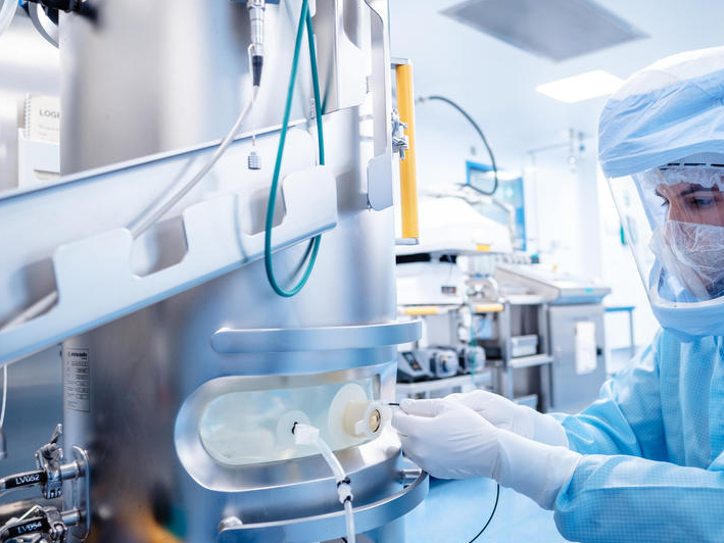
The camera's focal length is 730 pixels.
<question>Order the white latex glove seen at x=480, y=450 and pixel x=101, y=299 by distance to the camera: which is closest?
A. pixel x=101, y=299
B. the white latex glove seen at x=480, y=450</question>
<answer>A</answer>
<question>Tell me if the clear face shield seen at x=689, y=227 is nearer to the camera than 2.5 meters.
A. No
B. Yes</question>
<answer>B</answer>
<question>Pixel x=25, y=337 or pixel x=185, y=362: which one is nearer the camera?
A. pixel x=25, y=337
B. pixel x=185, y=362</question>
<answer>A</answer>
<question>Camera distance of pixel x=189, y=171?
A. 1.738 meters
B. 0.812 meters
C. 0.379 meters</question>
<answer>B</answer>
